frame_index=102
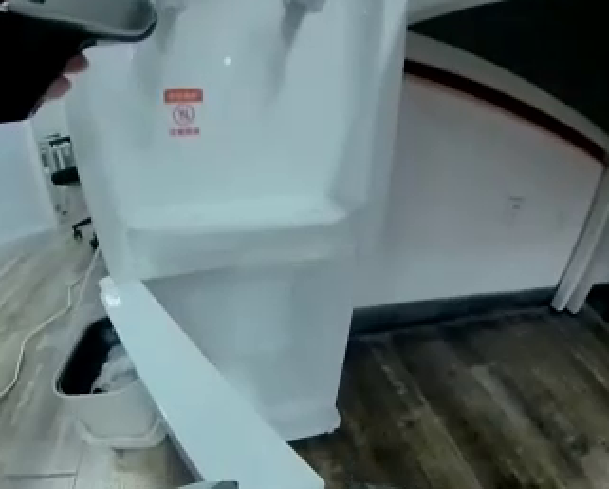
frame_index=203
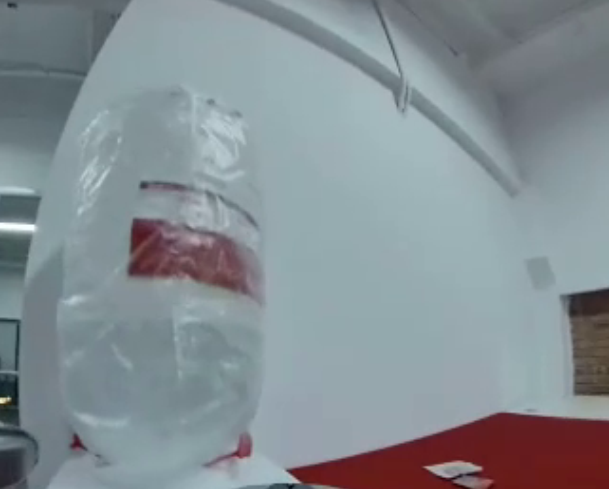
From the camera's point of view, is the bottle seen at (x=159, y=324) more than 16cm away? Yes
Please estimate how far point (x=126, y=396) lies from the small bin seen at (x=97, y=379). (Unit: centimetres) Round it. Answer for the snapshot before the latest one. 14cm
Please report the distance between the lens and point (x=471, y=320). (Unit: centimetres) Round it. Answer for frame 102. 88cm
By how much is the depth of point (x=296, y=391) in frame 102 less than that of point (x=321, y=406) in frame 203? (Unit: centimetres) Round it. 7cm
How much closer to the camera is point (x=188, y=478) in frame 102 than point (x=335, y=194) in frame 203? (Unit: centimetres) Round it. 39cm
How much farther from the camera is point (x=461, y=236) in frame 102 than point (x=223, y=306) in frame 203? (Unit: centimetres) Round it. 49cm
